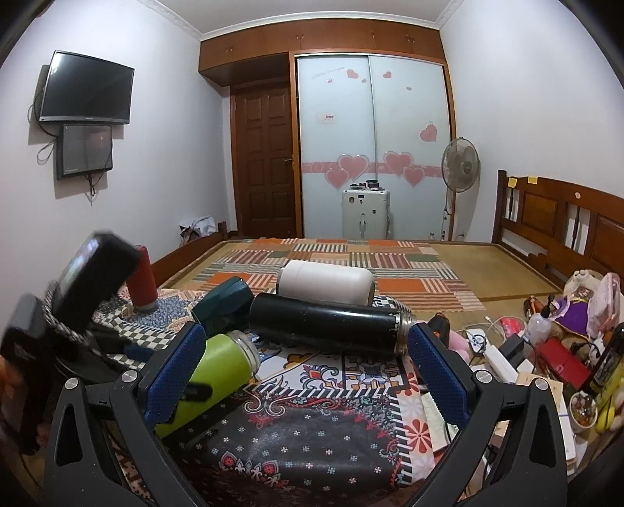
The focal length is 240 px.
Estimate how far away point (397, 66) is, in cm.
162.1
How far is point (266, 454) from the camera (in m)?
0.15
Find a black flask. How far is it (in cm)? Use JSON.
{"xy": [328, 326], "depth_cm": 27.1}
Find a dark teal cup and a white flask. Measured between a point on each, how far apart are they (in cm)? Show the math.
Dark teal cup: at (224, 306), depth ≈ 32.0 cm
White flask: at (326, 283), depth ≈ 33.2 cm
Gap across the image ≈ 14.5 cm
Depth gap = 33.2 − 32.0 = 1.2 cm
Total distance = √(gap across the image² + depth gap²) = √(14.5² + 1.2²) = 14.5 cm
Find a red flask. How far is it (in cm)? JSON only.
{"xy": [142, 281], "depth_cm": 37.2}
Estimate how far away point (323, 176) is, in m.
2.14
